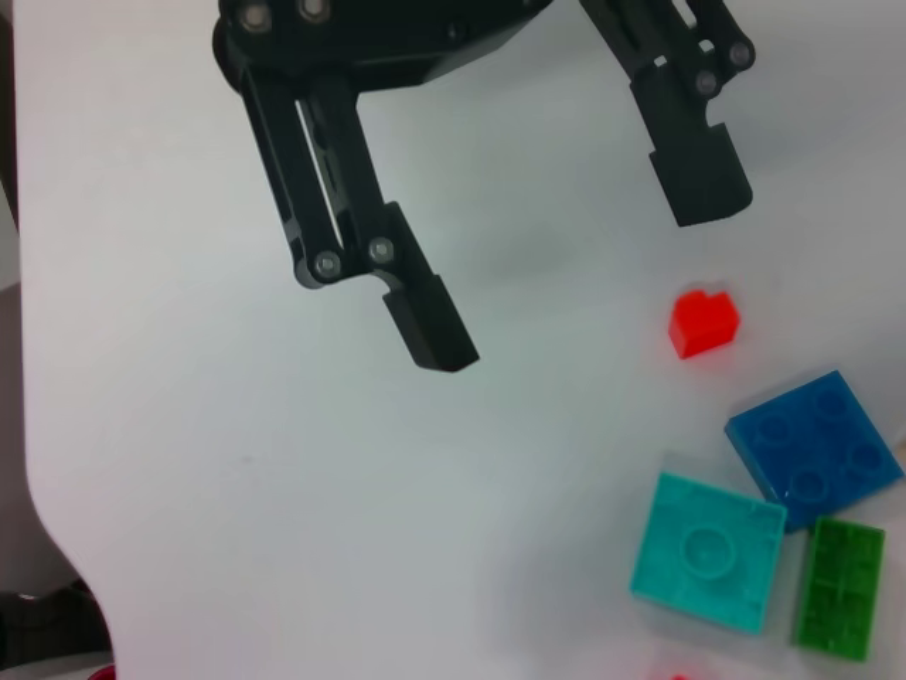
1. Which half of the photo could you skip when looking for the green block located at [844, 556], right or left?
left
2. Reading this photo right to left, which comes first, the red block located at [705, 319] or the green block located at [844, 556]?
the green block
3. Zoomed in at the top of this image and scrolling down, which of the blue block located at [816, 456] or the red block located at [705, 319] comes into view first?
the red block
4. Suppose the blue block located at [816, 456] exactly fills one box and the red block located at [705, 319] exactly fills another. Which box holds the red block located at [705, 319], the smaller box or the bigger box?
the smaller box
